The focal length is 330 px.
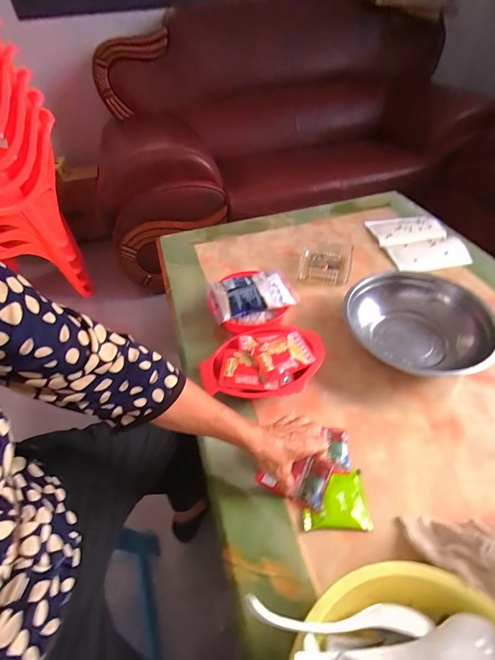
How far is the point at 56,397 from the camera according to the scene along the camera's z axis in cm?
31.4

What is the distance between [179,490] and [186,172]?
3.821 ft

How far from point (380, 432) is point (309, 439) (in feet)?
0.48

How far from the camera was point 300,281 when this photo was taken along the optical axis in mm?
813

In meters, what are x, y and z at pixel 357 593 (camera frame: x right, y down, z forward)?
(0.115, 0.274, 0.347)

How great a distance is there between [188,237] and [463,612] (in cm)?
96.6

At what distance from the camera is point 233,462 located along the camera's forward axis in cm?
50.7

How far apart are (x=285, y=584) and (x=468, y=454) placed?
32.8 cm

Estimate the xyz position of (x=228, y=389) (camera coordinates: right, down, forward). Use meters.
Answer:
(-0.031, 0.097, 0.546)

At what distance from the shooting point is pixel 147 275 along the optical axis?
1431 millimetres

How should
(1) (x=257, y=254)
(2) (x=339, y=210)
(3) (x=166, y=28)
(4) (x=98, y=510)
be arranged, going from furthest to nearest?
(3) (x=166, y=28) → (2) (x=339, y=210) → (1) (x=257, y=254) → (4) (x=98, y=510)

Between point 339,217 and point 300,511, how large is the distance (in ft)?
2.79

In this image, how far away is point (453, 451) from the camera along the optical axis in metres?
0.51

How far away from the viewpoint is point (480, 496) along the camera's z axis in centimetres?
46.2

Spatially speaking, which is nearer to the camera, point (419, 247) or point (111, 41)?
point (419, 247)

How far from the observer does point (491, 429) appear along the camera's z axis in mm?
532

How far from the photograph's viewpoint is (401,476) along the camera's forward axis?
1.595 ft

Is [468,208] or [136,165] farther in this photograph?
[136,165]

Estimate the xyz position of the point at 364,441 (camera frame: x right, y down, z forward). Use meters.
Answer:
(0.183, 0.175, 0.524)

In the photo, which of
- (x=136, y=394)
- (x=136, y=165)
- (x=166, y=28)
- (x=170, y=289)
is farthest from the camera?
(x=166, y=28)

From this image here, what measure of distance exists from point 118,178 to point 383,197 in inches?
47.55

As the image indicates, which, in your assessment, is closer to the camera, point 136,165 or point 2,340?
point 2,340

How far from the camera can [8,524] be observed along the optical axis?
277mm
